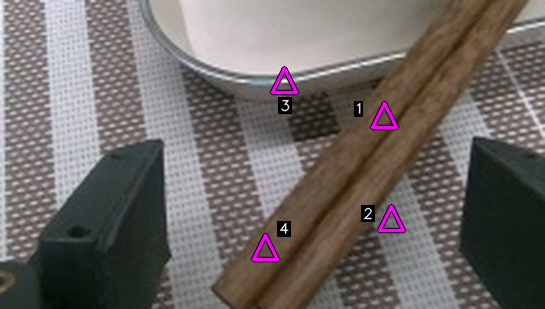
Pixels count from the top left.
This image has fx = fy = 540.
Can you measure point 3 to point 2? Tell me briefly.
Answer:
Around 38 mm, point to point.
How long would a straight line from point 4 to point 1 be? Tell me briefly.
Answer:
About 36 mm.
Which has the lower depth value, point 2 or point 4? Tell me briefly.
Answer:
Point 4 is nearer the lens.
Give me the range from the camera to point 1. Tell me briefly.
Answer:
That's 109 mm.
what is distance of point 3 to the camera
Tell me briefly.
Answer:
Somewhere near 114 mm.
